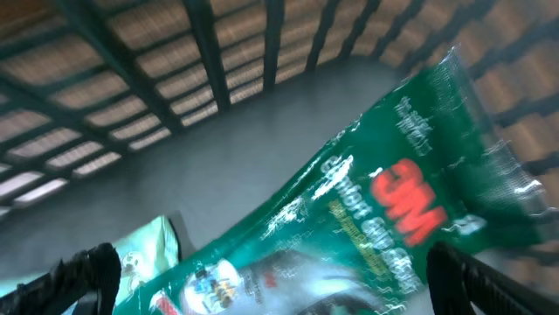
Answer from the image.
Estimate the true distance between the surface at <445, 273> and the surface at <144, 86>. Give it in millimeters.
Around 142 mm.
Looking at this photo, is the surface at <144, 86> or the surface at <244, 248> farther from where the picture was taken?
Farther: the surface at <244, 248>
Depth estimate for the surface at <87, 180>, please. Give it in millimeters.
190 mm or so.
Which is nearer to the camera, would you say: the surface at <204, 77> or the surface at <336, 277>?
The surface at <204, 77>, by the look of it.
